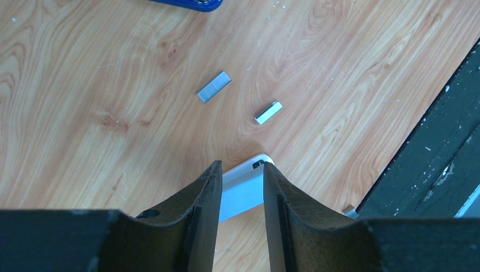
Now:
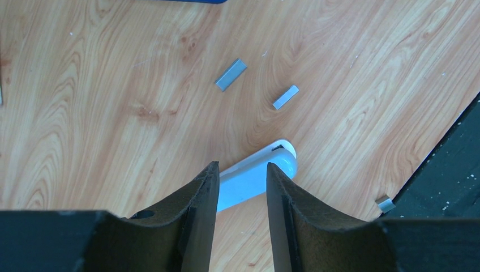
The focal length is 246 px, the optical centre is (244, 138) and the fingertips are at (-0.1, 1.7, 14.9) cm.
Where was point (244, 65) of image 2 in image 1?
[228, 78]
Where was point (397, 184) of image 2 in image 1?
[359, 195]
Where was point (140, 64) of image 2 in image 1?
[108, 66]
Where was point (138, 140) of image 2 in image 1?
[100, 152]
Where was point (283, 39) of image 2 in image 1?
[268, 56]
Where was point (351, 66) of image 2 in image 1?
[328, 87]
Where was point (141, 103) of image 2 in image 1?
[107, 110]
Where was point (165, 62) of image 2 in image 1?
[140, 66]
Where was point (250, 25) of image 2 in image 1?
[236, 38]
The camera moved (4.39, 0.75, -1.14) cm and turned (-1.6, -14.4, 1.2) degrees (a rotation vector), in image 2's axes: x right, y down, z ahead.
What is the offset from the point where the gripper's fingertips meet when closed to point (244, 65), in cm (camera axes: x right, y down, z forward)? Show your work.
In image 1: (228, 78)
Lens distortion: small
Corrected for the turn = (228, 78) rotated by (1.6, 14.4, -1.2) degrees = (289, 69)
Disparity in x = 289 − 244 = 45 px
Pixels from centre = 289 − 244 = 45 px
Depth = (focal length × move right − pixels from centre × move ahead) / disparity = (246 × 4.39 − 45 × (-1.14)) / 45 = (1079.94 − (-51.3)) / 45 = 1131.24 / 45 = 25.1 cm
Right of the camera = (x − centre x) × depth / focal length = (244 − 244) × 25.1 / 246 = 0.0 cm
Down from the camera = (y − centre y) × depth / focal length = (65 − 138) × 25.1 / 246 = -7.4 cm
From the fingertips = (right, down, depth) − fingertips = (0.0, -7.4, 25.1) − (-0.1, 1.7, 14.9) = (0.1, -9.1, 10.2) cm
Between the fingers? no
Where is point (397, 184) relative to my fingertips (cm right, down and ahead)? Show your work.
In image 1: (359, 195)
Lens distortion: small
Corrected for the turn = (359, 195) rotated by (1.6, 14.4, -1.2) degrees = (447, 193)
Disparity in x = 447 − 397 = 50 px
Pixels from centre = 447 − 244 = 203 px
Depth = (focal length × move right − pixels from centre × move ahead) / disparity = (246 × 4.39 − 203 × (-1.14)) / 50 = (1079.94 − (-231.42)) / 50 = 1311.36 / 50 = 26.2 cm
Right of the camera ≈ 16.5 cm
Down from the camera ≈ 5.0 cm
From the fingertips = (right, down, depth) − fingertips = (16.5, 5.0, 26.2) − (-0.1, 1.7, 14.9) = (16.6, 3.3, 11.3) cm
Between the fingers? no
